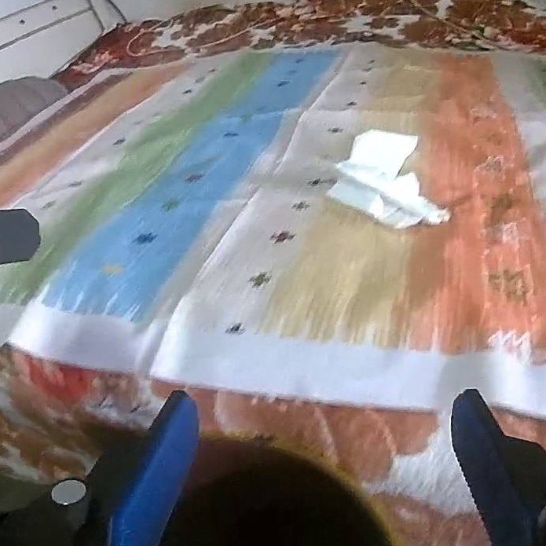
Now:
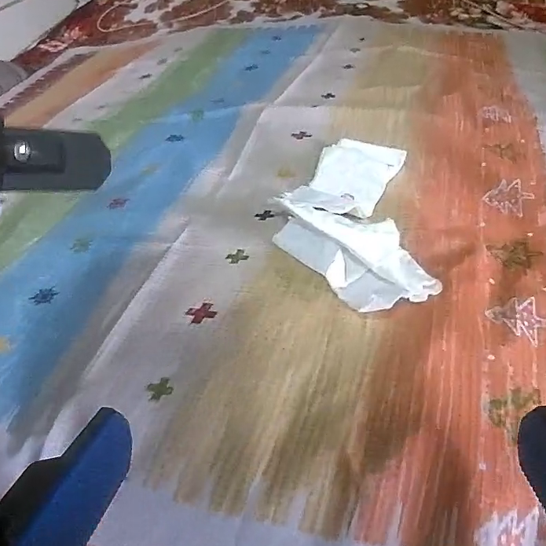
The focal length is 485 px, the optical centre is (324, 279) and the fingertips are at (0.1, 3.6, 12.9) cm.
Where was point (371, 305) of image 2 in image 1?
[403, 223]
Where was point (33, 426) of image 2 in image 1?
[156, 313]
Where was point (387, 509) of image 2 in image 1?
[429, 329]
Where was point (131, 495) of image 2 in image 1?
[246, 340]
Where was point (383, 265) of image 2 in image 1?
[409, 203]
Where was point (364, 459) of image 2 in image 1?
[411, 303]
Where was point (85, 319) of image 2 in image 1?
[187, 248]
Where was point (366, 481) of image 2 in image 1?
[413, 314]
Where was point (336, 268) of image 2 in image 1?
[376, 206]
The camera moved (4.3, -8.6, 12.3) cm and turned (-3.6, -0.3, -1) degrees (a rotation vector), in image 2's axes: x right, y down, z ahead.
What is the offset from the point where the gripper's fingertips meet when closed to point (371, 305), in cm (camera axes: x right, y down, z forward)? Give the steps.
Same point in image 1: (403, 223)
Lens distortion: small
Without the rotation = (403, 223) rotated by (3.6, 0.3, 1) degrees = (408, 193)
Disparity in y = 193 − 305 = -112 px
Pixels from centre = 193 − 279 = -86 px
Depth = (focal length × move down − pixels from centre × move ahead) / disparity = (485 × (-8.6) − (-86) × 12.3) / (-112) = (-4171 − (-1057.8)) / (-112) = -3113.2 / (-112) = 27.8 cm
Right of the camera = (x − centre x) × depth / focal length = (371 − 324) × 27.8 / 485 = 2.7 cm
Down from the camera = (y − centre y) × depth / focal length = (305 − 279) × 27.8 / 485 = 1.5 cm
From the fingertips = (right, down, depth) − fingertips = (2.7, 1.5, 27.8) − (0.1, 3.6, 12.9) = (2.6, -2.1, 14.9) cm
If I closed now, would that point be between the fingertips? no
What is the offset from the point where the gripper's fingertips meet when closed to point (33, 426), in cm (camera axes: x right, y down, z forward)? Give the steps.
Same point in image 1: (156, 313)
Lens distortion: too large to triangulate
Depth by eye ≈ 24.1 cm
Right of the camera ≈ -17.3 cm
Down from the camera ≈ 8.7 cm
From the fingertips = (right, down, depth) − fingertips = (-17.3, 8.7, 24.1) − (0.1, 3.6, 12.9) = (-17.4, 5.1, 11.2) cm
If I closed now, would that point be between the fingertips? no
